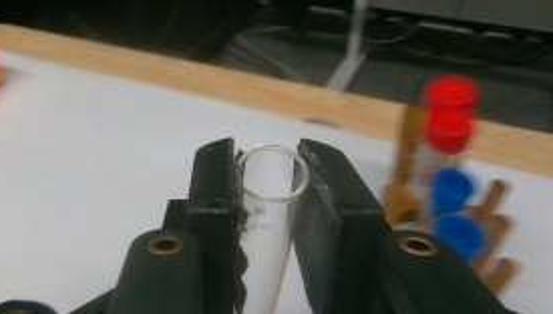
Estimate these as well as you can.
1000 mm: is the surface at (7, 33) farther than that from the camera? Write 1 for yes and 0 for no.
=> 0
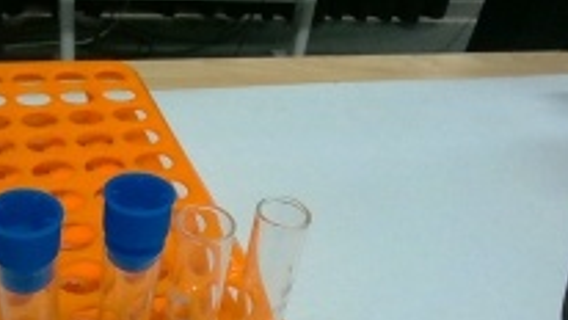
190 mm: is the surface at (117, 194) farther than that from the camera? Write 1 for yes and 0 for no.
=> 0
